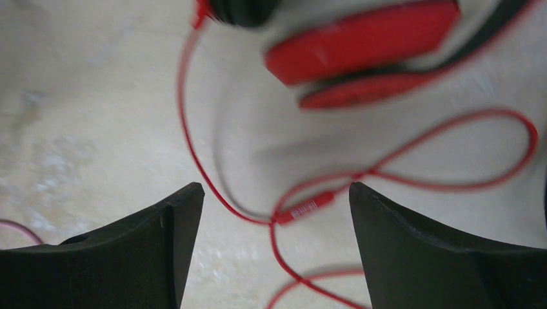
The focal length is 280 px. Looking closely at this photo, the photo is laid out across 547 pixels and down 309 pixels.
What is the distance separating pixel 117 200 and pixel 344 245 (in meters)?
0.176

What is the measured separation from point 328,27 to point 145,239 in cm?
9.4

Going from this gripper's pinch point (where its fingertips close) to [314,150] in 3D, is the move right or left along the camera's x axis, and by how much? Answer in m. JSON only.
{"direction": "right", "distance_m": 0.026}

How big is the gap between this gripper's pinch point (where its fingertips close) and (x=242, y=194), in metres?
0.059

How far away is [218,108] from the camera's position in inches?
7.61

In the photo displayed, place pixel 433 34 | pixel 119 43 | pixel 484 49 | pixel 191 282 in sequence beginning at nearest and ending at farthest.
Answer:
1. pixel 433 34
2. pixel 484 49
3. pixel 119 43
4. pixel 191 282

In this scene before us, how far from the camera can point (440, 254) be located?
6.7 cm

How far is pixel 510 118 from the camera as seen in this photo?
0.555 feet

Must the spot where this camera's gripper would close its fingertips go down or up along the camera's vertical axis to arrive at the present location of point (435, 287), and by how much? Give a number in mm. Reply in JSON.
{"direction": "down", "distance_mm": 17}

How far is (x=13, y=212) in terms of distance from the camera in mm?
233

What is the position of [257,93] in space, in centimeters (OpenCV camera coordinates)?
(-1.5, -4.4, 18.8)

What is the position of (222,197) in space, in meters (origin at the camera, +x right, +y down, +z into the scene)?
(-0.041, 0.028, 0.204)

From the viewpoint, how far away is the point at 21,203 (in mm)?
230

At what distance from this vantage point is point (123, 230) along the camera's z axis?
0.273ft

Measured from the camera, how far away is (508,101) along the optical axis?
0.168 meters

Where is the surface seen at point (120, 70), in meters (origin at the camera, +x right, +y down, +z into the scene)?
(-0.113, -0.063, 0.198)

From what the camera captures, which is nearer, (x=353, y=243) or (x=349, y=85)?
(x=349, y=85)

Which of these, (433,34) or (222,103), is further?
(222,103)

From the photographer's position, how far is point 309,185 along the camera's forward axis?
19.4cm

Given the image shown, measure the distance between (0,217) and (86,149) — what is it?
0.107 meters

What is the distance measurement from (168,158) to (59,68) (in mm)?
105

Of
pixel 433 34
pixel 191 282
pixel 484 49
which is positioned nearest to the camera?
pixel 433 34

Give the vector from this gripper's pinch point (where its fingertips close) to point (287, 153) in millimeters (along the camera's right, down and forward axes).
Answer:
(8, -19, 43)

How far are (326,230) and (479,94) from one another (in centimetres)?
13.0

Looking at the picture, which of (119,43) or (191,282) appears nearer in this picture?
(119,43)

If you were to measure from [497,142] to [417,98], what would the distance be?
0.057 meters

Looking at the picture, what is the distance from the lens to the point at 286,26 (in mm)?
178
